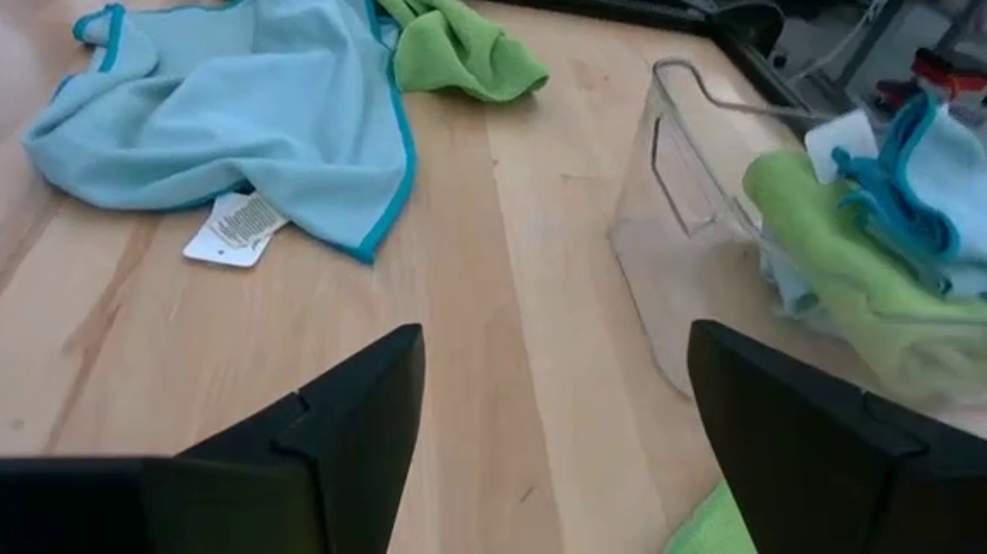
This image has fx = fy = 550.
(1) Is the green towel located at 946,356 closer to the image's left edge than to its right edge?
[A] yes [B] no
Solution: B
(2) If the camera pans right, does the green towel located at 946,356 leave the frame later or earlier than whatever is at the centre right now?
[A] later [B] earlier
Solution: A
